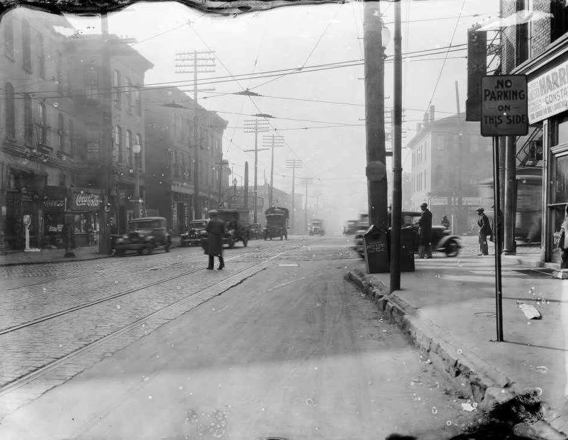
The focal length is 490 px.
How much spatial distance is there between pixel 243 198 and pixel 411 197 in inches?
926

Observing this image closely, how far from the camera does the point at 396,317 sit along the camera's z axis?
6.91 meters

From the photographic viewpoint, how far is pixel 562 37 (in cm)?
977

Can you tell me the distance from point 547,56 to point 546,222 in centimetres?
364

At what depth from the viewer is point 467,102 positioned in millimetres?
13664

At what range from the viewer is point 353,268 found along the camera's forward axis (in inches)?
533

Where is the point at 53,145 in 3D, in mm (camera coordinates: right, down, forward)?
(-10216, -3316, 21938)

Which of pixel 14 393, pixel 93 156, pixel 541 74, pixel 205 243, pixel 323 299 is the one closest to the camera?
pixel 14 393

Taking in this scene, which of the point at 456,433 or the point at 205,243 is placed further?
the point at 205,243

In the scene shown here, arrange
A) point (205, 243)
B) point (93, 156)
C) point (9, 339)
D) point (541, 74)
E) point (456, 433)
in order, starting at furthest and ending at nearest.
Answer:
point (93, 156), point (205, 243), point (541, 74), point (9, 339), point (456, 433)

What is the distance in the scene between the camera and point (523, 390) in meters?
3.51

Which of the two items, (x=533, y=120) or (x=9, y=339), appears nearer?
(x=9, y=339)

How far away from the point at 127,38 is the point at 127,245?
13.7 m

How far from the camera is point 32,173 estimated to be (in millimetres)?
19609

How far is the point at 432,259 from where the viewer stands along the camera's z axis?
15.3m

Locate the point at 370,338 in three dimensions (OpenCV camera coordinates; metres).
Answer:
(1.05, 1.43, 5.96)

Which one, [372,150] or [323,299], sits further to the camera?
[372,150]

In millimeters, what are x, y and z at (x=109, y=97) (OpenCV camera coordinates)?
(-7140, -5015, 20266)

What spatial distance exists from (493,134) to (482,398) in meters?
2.53

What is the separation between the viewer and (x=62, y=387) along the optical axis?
411 centimetres

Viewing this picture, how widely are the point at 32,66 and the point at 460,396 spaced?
17.2m

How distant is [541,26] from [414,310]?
810 centimetres

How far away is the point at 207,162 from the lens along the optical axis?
4281cm
